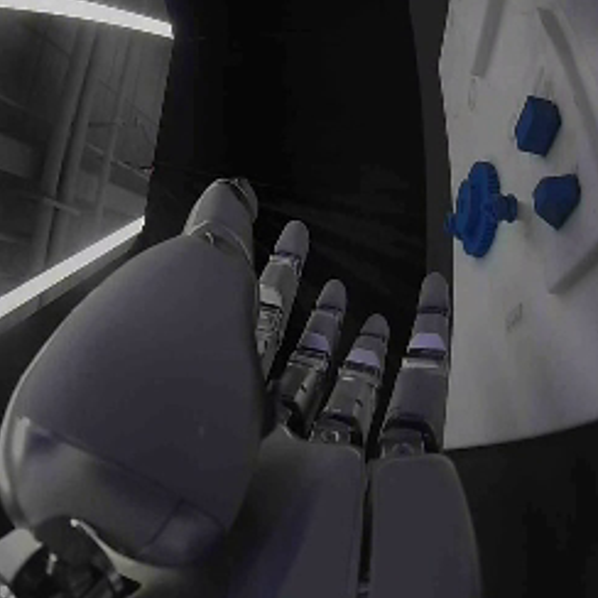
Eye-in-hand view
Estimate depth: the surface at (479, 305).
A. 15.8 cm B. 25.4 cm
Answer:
B. 25.4 cm
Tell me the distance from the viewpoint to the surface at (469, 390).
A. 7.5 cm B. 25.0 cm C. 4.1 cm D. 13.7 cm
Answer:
B. 25.0 cm
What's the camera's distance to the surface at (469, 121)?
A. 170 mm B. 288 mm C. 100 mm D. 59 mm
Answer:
B. 288 mm
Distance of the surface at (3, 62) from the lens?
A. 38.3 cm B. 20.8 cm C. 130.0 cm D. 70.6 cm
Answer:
C. 130.0 cm
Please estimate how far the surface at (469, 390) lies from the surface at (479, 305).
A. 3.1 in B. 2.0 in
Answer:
B. 2.0 in
